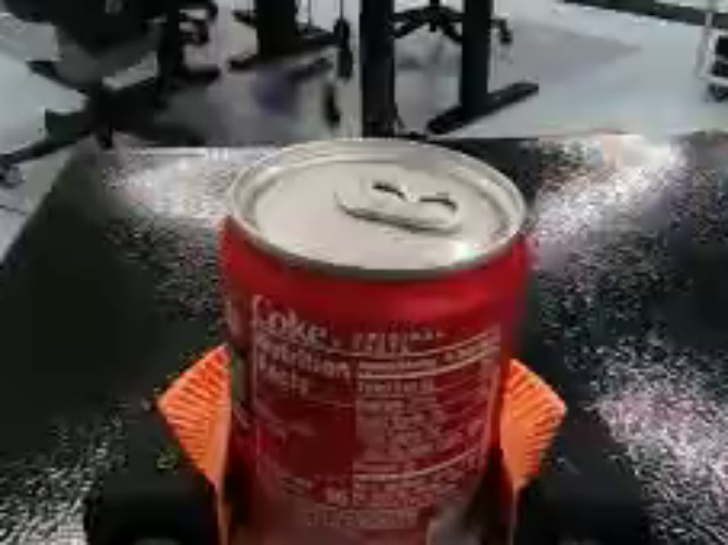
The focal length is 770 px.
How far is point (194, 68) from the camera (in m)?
3.083
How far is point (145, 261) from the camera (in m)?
0.386
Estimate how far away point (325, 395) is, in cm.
13.6
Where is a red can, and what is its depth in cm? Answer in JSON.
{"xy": [373, 251], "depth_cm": 12.9}
